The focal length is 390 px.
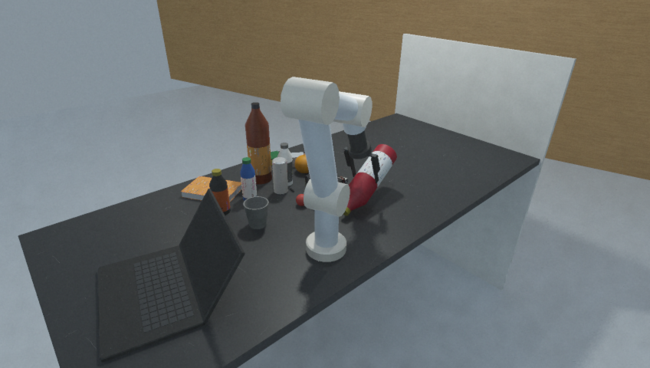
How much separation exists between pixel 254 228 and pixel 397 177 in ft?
2.106

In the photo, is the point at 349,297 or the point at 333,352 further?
the point at 349,297

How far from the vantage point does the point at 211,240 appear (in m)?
0.998

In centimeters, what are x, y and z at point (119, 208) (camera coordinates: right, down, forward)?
(-71.8, 8.5, 134.9)

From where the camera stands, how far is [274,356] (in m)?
1.745

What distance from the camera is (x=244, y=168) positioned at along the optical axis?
1.339 metres

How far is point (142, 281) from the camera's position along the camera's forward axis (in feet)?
3.335

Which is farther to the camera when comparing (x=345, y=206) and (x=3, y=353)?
(x=3, y=353)

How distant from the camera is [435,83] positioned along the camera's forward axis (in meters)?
2.027

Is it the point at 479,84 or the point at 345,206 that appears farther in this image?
the point at 479,84

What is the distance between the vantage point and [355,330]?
1.876 meters

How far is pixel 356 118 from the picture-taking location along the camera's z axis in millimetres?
1111

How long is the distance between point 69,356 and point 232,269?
389mm

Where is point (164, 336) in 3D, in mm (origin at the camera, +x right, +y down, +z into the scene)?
(-362, 345, 868)

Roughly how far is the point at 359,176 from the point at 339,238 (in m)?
0.269

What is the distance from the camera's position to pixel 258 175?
1.492 m

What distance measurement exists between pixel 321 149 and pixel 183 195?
0.730m
